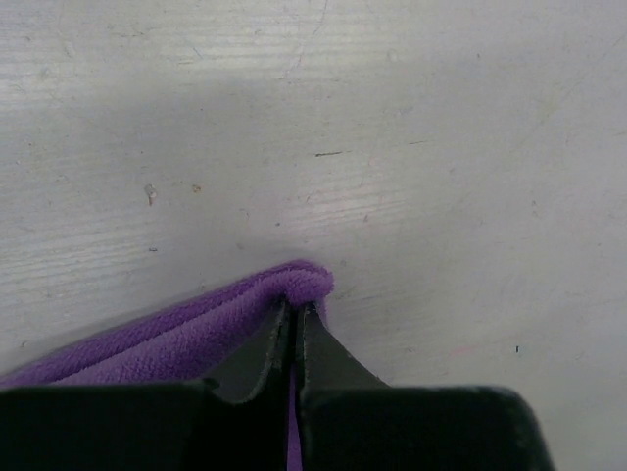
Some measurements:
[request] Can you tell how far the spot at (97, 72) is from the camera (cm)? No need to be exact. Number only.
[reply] 11
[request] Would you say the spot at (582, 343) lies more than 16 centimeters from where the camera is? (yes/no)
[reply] Yes
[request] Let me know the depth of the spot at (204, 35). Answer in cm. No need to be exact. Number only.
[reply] 12
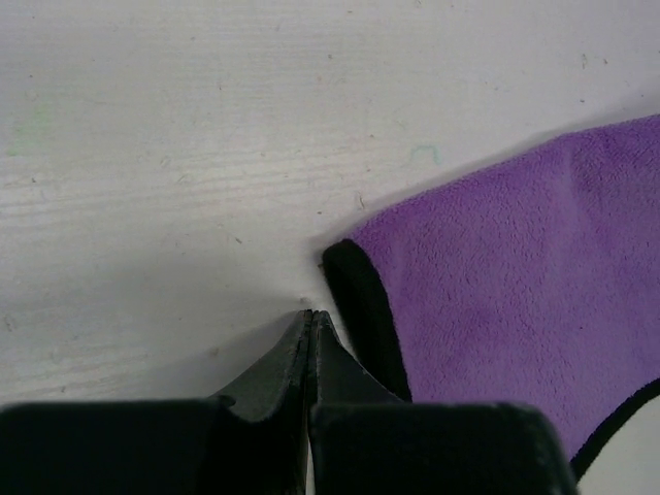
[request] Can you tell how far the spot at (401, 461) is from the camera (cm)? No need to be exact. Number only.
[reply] 3
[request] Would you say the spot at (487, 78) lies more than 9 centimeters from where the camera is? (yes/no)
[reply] Yes
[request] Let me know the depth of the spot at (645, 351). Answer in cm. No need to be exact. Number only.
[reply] 21
